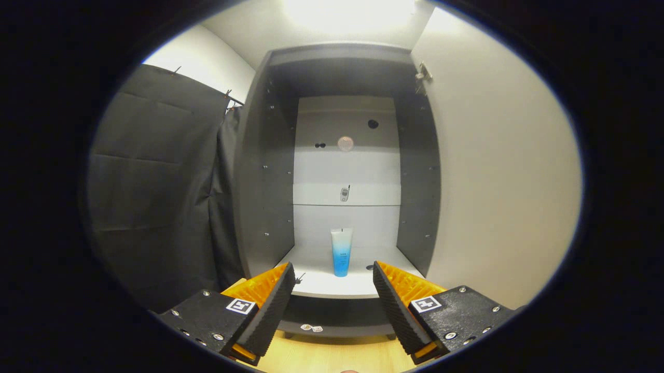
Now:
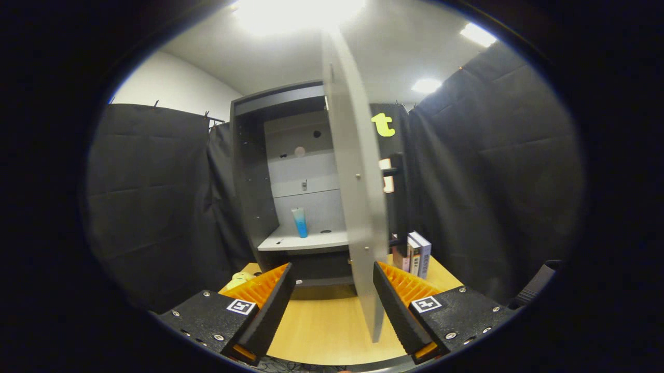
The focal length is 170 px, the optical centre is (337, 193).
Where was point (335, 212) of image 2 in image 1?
[386, 238]
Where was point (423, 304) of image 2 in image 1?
on the gripper
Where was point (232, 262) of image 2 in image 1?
[220, 271]
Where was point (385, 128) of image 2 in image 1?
hidden
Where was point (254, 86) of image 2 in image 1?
hidden
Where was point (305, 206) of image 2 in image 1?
[344, 225]
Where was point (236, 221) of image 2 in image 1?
[234, 225]
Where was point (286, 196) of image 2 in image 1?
[314, 204]
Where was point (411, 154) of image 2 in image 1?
hidden
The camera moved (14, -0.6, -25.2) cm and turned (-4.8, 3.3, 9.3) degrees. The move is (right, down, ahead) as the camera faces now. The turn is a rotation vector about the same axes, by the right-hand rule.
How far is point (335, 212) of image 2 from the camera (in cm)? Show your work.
In image 1: (386, 238)
Lens distortion: too large to triangulate
Depth by eye ≈ 77.6 cm
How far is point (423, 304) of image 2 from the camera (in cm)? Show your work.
In image 1: it moves with the camera, so can't triangulate
Depth by eye ≈ 6.3 cm
